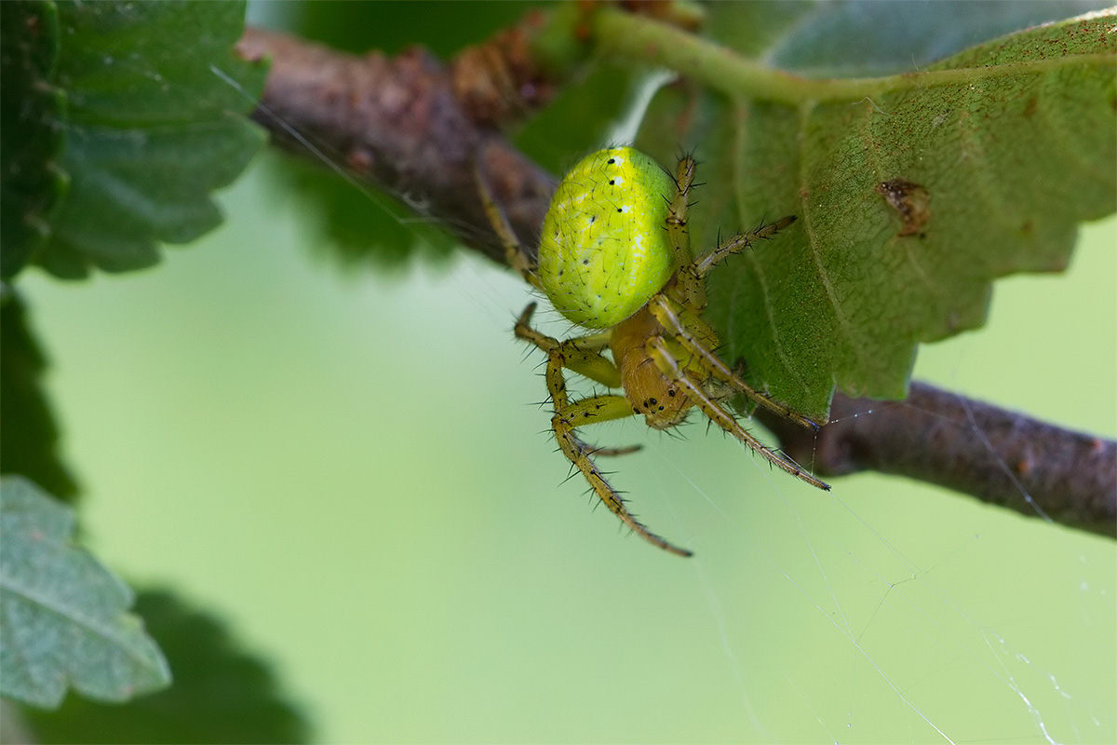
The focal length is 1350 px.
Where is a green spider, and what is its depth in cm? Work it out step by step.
Pixel: (633, 312)
Edges: (590, 157), (691, 553)
Size in the image = sqrt((691 - 590)^2 + (553 - 157)^2) = 409 px
Actual size: about 1.0 cm
Distance = focal length * actual size / size in the image = 1350 * 1.0 / 409 = 3.3 cm
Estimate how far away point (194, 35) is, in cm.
3.4
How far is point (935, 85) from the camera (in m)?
0.028
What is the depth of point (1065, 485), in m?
0.033
